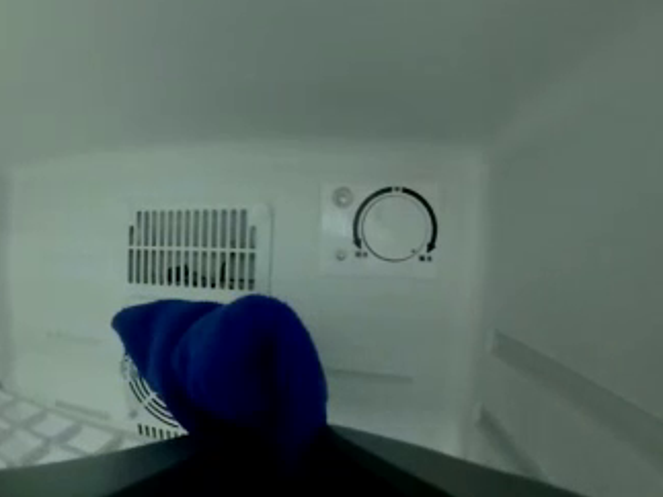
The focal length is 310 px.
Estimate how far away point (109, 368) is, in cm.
19.8
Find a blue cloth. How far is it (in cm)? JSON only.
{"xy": [241, 364], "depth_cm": 8.9}
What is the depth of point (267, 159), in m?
0.17
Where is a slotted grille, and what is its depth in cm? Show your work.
Position in the image: (210, 247)
Edge pixels: (196, 208), (196, 288)
Size in pixels = 288 − 208 = 80 px
Physical size ≈ 4.8 cm
Distance = focal length × physical size ÷ size in pixels = 310 × 4.8 ÷ 80 = 18.6 cm
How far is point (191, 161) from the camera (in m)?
0.17
